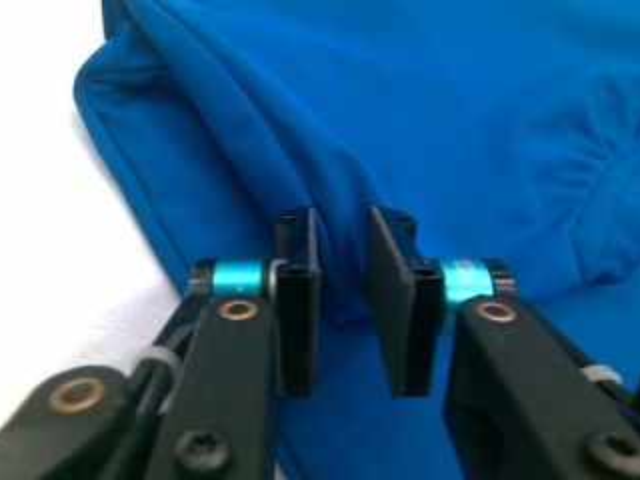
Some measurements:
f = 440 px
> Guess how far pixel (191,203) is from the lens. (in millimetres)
129 mm or so.
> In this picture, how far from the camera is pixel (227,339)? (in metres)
Somewhere near 0.064 m.
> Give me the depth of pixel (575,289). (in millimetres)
Looks like 146 mm.
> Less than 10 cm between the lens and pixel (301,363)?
Yes.
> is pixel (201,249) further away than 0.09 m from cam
Yes.
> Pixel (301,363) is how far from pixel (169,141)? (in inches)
It comes to 3.4 in.
